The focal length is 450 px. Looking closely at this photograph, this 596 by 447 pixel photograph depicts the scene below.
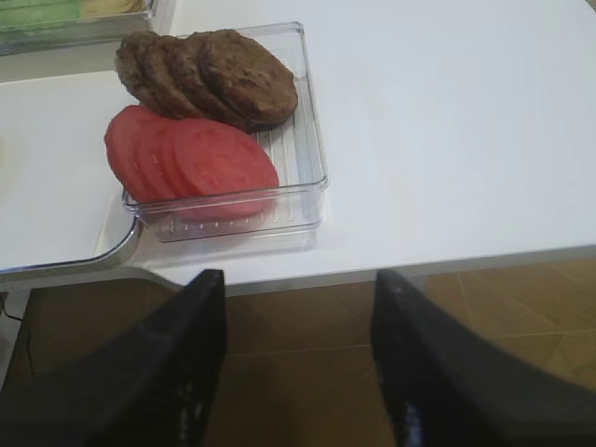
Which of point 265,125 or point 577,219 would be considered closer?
point 577,219

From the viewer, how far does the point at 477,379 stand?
6.6 centimetres

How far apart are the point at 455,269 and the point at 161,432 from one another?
0.897 feet

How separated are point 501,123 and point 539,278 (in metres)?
0.908

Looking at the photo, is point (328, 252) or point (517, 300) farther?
point (517, 300)

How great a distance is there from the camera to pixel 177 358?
0.260ft

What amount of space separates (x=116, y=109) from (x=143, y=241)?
15.8 cm

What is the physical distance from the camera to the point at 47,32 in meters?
0.443

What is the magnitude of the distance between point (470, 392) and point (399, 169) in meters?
0.305

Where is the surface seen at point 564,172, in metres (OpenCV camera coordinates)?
(0.197, -0.027, 0.342)

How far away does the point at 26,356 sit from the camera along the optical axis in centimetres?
118.7

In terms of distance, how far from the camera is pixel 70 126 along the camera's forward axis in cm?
41.2

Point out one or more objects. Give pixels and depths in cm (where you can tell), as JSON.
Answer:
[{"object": "clear tray", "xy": [303, 168]}, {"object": "tabletop", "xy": [447, 122], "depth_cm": 38.3}]

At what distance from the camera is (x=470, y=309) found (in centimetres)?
111.1

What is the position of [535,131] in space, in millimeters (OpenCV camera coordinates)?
(189, -63, 369)

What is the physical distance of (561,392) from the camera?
62 mm

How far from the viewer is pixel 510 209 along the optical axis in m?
0.325

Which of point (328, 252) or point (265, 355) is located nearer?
point (328, 252)
